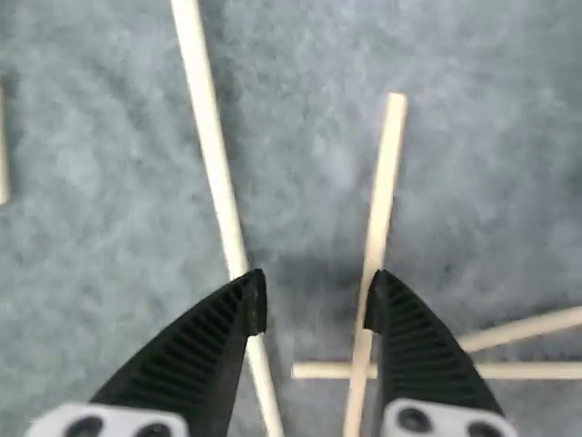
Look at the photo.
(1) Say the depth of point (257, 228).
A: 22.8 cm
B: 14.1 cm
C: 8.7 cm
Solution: B
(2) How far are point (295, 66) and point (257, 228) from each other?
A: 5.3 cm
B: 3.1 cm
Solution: A
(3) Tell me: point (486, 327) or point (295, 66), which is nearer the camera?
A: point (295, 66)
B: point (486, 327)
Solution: A
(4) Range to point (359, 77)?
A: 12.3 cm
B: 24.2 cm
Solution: A
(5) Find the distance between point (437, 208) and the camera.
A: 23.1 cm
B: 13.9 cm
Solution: B
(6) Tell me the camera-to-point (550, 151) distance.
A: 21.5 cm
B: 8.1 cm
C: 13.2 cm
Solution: C
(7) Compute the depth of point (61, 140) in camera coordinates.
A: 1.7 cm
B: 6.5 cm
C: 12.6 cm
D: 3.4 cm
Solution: C
